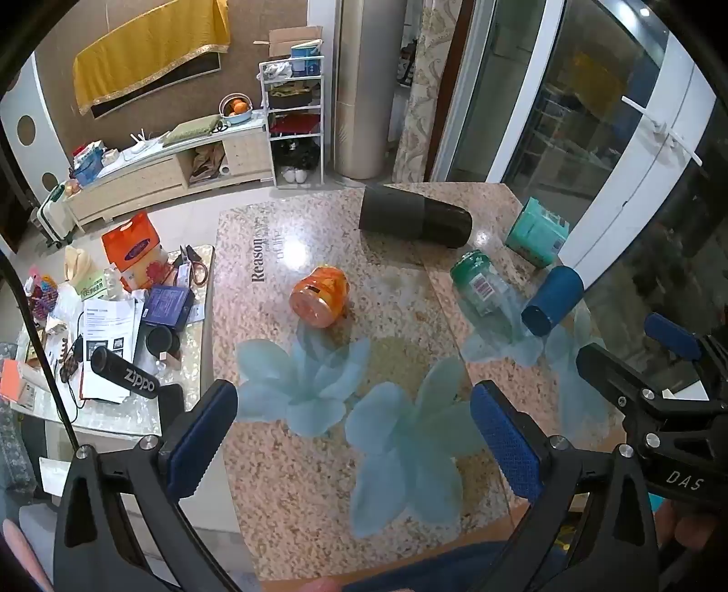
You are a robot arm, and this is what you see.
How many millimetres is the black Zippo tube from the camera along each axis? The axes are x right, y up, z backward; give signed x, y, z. -505, -150, -430
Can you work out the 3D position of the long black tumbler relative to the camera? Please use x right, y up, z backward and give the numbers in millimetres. 85, 127, -397
